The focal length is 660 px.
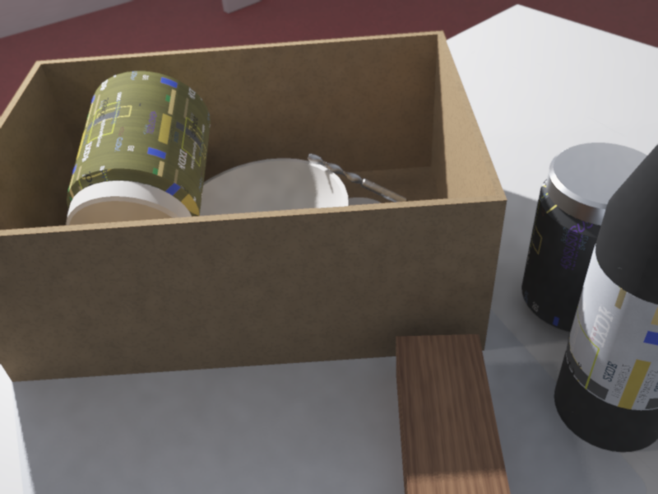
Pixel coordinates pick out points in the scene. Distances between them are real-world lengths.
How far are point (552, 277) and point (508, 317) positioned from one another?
0.05 metres

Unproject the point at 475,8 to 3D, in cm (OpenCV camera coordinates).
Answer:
(53.9, -87.5, 241.0)

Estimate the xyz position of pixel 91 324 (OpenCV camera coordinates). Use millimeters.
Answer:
(-139, 45, 384)

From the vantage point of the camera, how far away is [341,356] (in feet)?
1.35

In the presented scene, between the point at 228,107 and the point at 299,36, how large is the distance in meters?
1.93

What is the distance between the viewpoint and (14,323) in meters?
0.38

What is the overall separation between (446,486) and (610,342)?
0.10 m

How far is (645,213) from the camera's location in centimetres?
26.8

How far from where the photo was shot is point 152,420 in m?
0.39

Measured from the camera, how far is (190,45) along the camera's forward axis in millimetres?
2330

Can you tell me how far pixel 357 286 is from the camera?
14.54 inches

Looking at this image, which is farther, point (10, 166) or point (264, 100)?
point (264, 100)

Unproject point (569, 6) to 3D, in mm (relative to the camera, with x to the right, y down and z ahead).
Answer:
(871, -871, 2375)

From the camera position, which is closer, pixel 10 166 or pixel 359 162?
pixel 10 166

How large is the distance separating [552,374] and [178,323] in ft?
0.74

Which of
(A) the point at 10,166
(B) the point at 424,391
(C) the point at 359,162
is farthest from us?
(C) the point at 359,162

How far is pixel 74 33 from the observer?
8.116 feet

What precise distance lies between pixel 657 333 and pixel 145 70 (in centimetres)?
38.4

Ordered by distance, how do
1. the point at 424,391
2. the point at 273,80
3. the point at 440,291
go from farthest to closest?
the point at 273,80, the point at 440,291, the point at 424,391

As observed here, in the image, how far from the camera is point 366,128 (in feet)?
1.73

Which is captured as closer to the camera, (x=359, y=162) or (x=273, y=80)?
(x=273, y=80)

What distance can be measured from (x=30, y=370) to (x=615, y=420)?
342mm

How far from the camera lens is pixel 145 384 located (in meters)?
0.41
